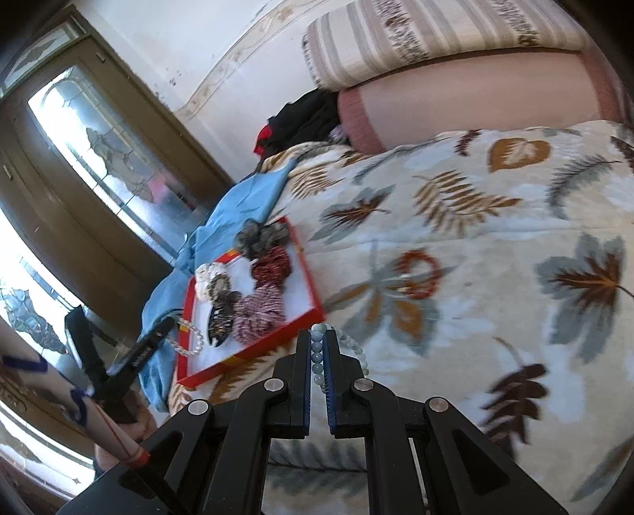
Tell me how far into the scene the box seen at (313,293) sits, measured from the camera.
12.0 inches.
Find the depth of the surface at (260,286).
14.0 inches.
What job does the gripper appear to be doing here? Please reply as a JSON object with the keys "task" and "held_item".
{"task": "sorting hair ties and bracelets on a bed", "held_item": "pale beaded bracelet"}
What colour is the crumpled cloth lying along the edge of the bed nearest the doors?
The crumpled cloth is light blue.
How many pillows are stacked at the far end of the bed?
Two pillows
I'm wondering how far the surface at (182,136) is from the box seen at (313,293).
49.8 inches.
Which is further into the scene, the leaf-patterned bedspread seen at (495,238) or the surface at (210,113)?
The surface at (210,113).
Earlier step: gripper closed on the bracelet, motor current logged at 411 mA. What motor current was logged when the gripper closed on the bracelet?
411 mA
